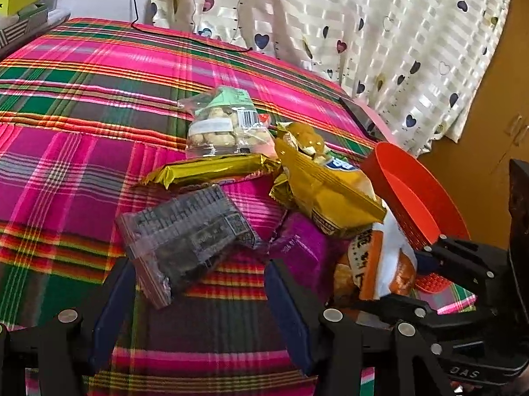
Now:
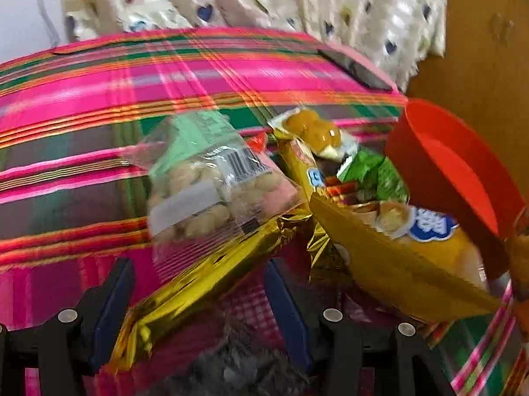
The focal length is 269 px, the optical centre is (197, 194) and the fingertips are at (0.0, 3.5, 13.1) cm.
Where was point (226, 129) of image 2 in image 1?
[248, 100]
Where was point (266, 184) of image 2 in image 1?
[261, 137]
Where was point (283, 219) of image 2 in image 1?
[264, 157]
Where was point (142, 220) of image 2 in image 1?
[179, 139]
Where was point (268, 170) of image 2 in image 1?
[264, 129]
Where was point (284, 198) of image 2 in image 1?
[268, 152]
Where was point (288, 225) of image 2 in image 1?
[266, 162]
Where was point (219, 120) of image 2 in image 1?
[246, 95]
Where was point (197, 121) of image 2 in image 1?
[233, 91]
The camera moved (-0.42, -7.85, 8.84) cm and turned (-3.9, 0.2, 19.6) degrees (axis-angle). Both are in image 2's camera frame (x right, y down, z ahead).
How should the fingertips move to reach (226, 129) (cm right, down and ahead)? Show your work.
Same point in image 1: (248, 100)
Lens distortion: too large to triangulate
Depth by eye ≈ 13.9 cm
Right of the camera ≈ 1.6 cm
Down from the camera ≈ -3.5 cm
From the fingertips = (right, down, depth) - fingertips = (1.6, -3.5, 13.9) - (0.0, 3.5, 13.1) = (1.6, -7.0, 0.8) cm
Between the fingers? no
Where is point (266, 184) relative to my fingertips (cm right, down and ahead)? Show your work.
Same point in image 1: (261, 137)
Lens distortion: small
Corrected for the turn = (261, 137) rotated by (3.9, -0.2, -19.6) degrees = (235, 99)
Disparity in y = 99 - 184 = -85 px
Pixels from centre = 99 - 194 = -95 px
Depth = (focal length · move down - pixels from centre · move ahead) / disparity = (269 · (-7.85) - (-95) · 8.84) / (-85) = (-2111.65 - (-839.8)) / (-85) = -1271.85 / (-85) = 15.0 cm
Right of the camera = (x - centre x) · depth / focal length = (266 - 197) · 15.0 / 269 = 3.8 cm
Down from the camera = (y - centre y) · depth / focal length = (184 - 194) · 15.0 / 269 = -0.6 cm
From the fingertips = (right, down, depth) - fingertips = (3.8, -0.6, 15.0) - (0.0, 3.5, 13.1) = (3.8, -4.1, 1.9) cm
Between the fingers? no
